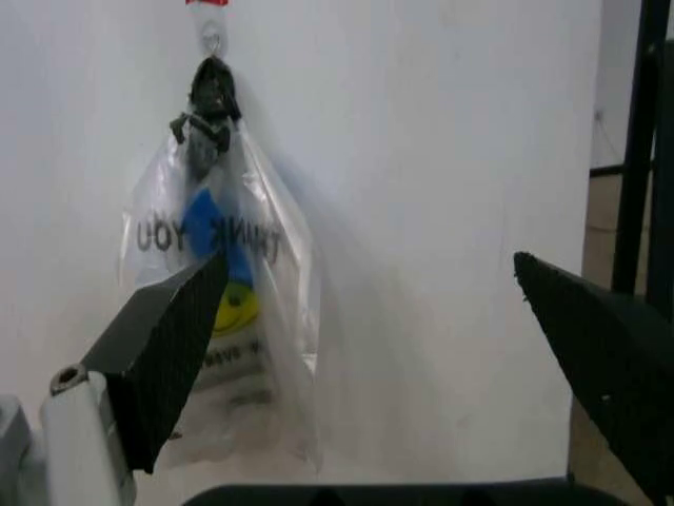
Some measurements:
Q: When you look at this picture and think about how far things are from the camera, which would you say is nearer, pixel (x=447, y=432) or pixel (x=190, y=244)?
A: Pixel (x=190, y=244)
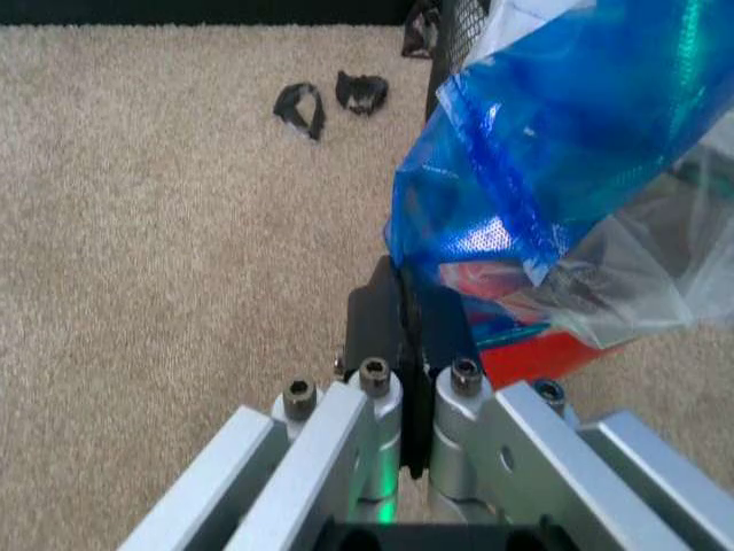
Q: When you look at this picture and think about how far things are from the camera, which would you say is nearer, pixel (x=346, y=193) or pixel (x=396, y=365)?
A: Pixel (x=396, y=365)
